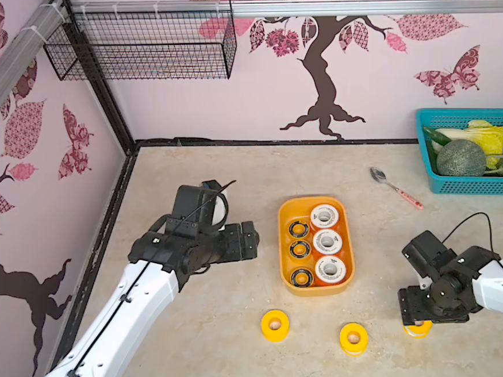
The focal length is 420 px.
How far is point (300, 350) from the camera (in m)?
0.856
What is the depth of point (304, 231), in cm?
101.7
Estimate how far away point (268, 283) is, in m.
0.954
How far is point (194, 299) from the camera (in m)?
0.940
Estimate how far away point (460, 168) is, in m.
1.019
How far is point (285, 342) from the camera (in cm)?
86.5
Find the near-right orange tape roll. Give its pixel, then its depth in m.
(329, 269), 0.929 m
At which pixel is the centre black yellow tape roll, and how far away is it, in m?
(303, 277), 0.946 m
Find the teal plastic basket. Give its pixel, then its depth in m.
(465, 150), 1.027 m
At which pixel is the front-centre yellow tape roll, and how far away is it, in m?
(358, 348), 0.848 m
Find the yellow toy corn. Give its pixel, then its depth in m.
(493, 140), 1.109 m
